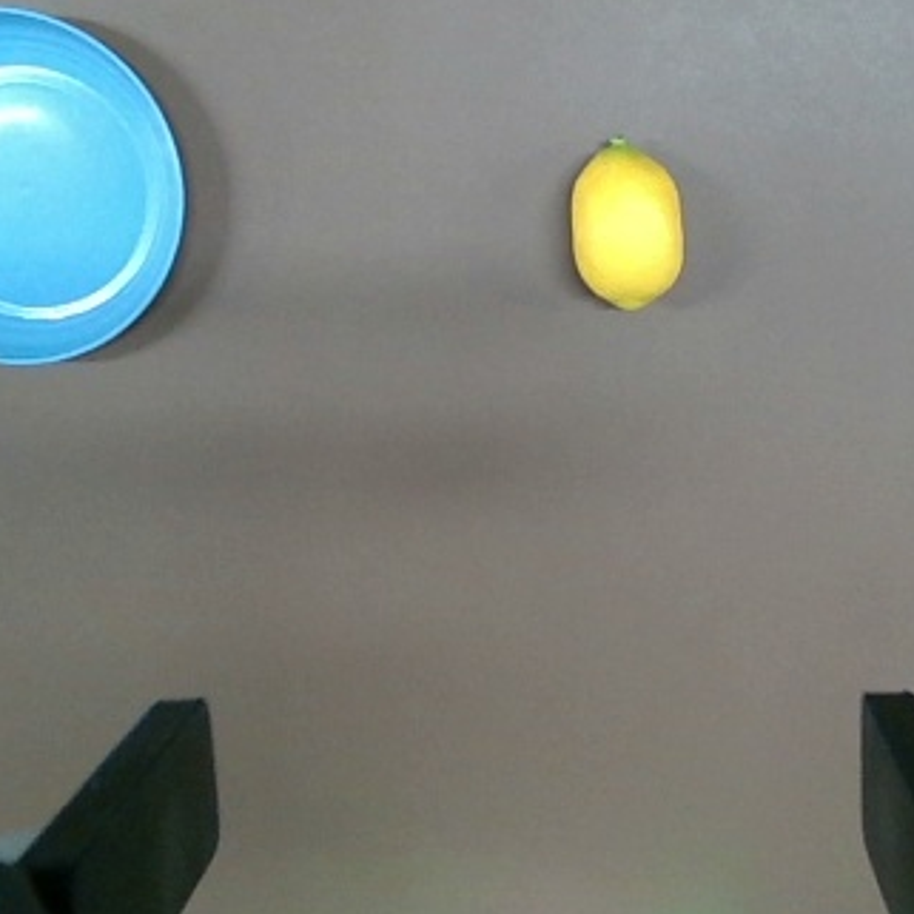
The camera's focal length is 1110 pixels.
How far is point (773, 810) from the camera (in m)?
0.694
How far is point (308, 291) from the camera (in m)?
0.641
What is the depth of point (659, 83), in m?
0.619
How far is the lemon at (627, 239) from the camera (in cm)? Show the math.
Real size ≈ 8.8 cm
Opposite edges: (627, 143), (627, 308)
Apparent size = 308 - 143 = 165 px
Distance from the camera = focal length * real size / apparent size = 1110 * 8.8 / 165 = 59.2 cm
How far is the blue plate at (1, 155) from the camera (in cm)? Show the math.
Real size ≈ 19.8 cm
Opposite edges: (7, 9), (7, 363)
Apparent size = 363 - 9 = 354 px
Distance from the camera = focal length * real size / apparent size = 1110 * 19.8 / 354 = 62.1 cm
